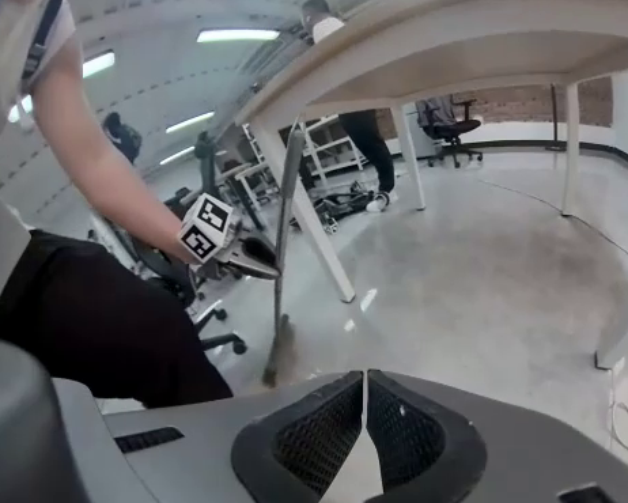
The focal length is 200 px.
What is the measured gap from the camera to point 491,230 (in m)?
0.764

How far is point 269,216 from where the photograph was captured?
9.565 feet

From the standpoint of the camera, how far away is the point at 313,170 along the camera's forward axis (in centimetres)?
407.5

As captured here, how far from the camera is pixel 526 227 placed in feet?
2.161

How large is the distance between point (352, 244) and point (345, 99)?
758mm

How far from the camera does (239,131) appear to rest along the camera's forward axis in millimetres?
5127

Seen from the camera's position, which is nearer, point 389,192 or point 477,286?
point 477,286

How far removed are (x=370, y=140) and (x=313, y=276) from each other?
1096 millimetres

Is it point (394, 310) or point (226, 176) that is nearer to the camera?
point (394, 310)

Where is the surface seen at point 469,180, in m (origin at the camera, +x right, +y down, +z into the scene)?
(1.248, -0.637, 1.362)

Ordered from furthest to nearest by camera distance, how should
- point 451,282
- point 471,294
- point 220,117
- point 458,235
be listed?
point 220,117, point 458,235, point 451,282, point 471,294

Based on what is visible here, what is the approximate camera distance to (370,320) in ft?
2.252

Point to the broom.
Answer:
(292, 169)

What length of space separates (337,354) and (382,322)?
0.617 feet

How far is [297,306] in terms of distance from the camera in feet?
3.094

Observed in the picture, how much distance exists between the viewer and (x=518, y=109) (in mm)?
1569

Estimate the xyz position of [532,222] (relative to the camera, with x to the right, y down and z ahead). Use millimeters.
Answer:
(1059, -184, 666)

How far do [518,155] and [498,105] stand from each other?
3.068ft
